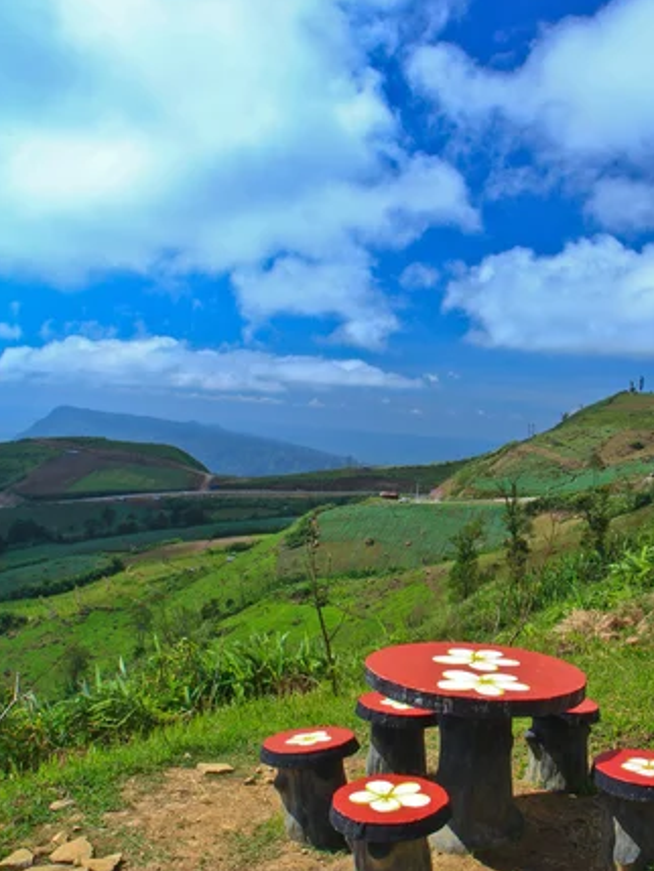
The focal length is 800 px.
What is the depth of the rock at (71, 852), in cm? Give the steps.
Endpoints: (50, 861), (92, 845)
Physical size ≈ 29.1 cm
Apparent size = √((92 - 50)² + (861 - 845)²) = 45 px
Depth = focal length × physical size / apparent size = 800 × 29.1 / 45 = 517.3 cm
